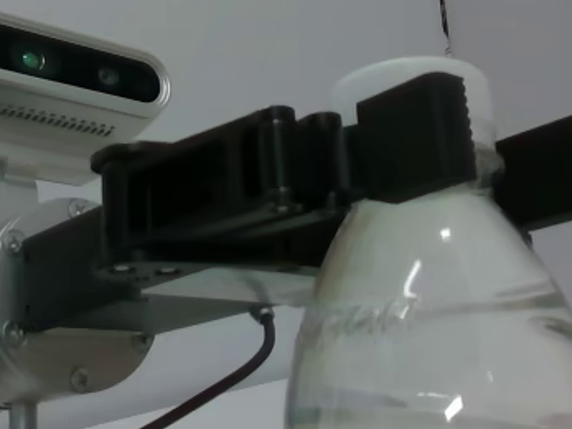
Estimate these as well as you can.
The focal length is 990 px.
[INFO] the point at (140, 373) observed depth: 82.5 cm
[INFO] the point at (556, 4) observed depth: 70.4 cm
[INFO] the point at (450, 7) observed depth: 83.4 cm
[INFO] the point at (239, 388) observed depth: 84.3 cm
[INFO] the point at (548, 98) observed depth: 73.7 cm
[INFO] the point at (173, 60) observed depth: 78.7 cm
